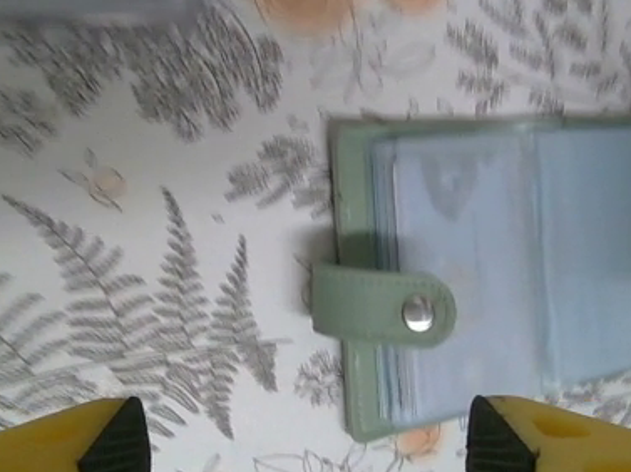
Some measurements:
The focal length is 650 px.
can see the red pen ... N
dist the point at 30,335 to the green snap strap near 382,305 ... 99 millimetres
